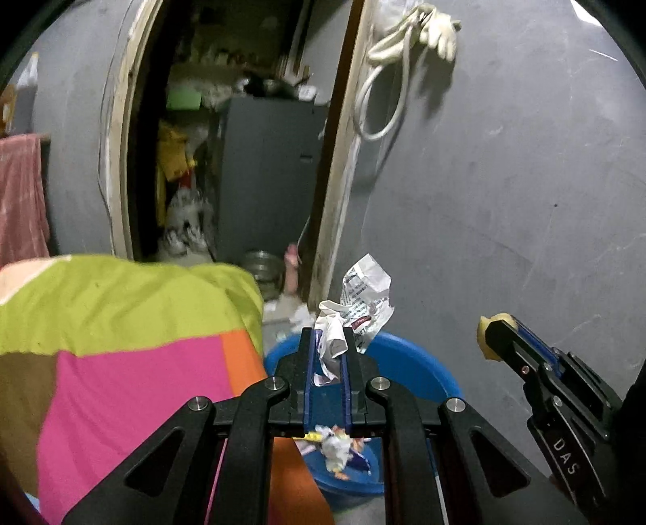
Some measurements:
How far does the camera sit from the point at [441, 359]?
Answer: 63.6 cm.
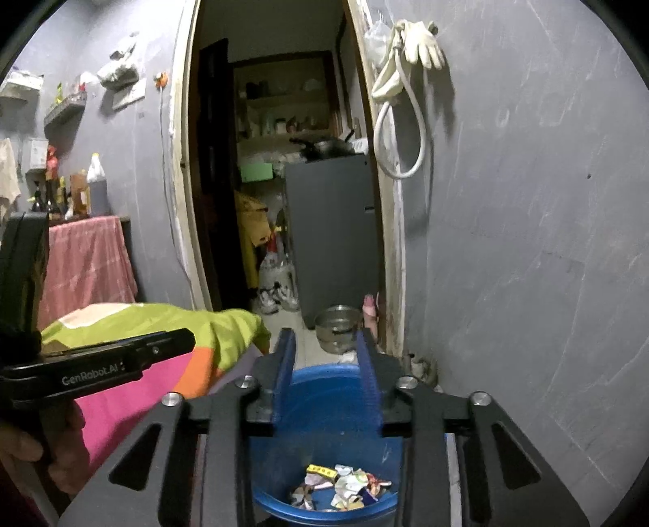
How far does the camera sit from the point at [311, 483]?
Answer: 34.9 cm.
